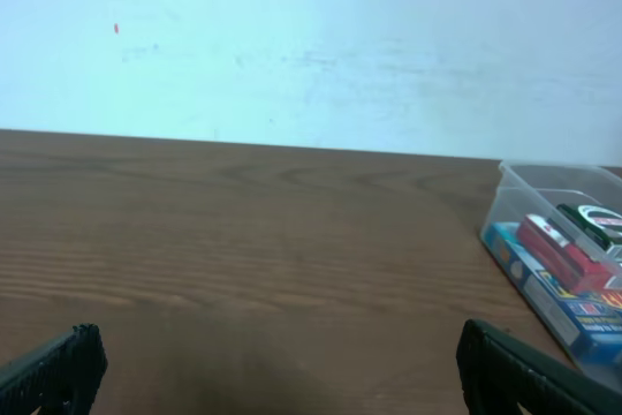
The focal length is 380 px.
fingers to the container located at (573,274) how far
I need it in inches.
14.3 in
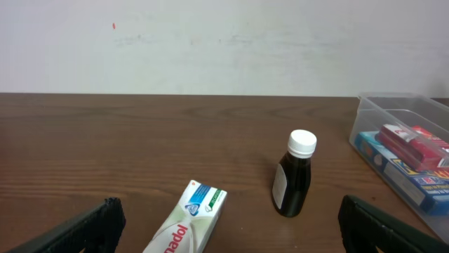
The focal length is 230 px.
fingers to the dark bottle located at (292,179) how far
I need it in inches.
7.4 in
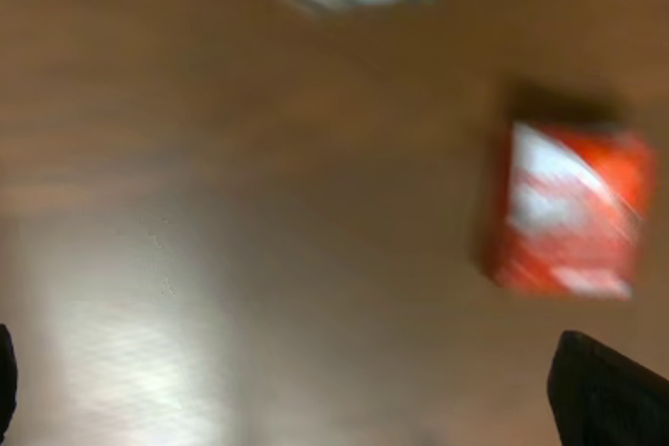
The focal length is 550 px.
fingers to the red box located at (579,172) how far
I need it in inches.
9.4 in
